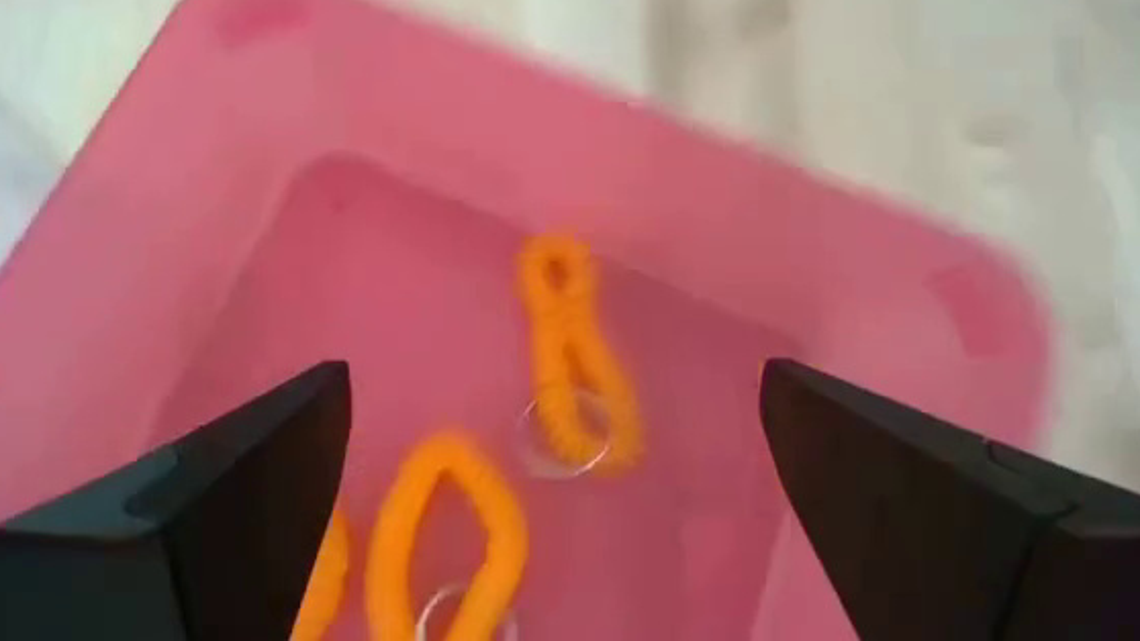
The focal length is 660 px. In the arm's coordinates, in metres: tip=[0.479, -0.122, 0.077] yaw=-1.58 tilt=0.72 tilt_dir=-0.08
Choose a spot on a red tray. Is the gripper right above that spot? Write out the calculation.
Red tray: at (152, 294)
Spot straight below the gripper: (524, 449)
Gap right in the image ~ -0.104 m
Gap up in the image ~ 0.041 m
Image right, in the arm's axes = (cos(yaw), sin(yaw)) = (cos(-1.58), sin(-1.58)) = (-0.009, -1.000)
Image up, in the arm's axes = (-sin(yaw), cos(yaw)) = (1.000, -0.009)
Move = gap right * image right + gap up * image up = -0.104 * (-0.009, -1.000) + 0.041 * (1.000, -0.009) = (0.042, 0.104) m
Target = tip + move = (0.479, -0.122) + (0.042, 0.104) = (0.521, -0.018) m
Distance to move = sqrt(0.042**2 + 0.104**2) = 0.112 m
Lined up (within 0.02 m)? 0.112 >= 0.02, so no
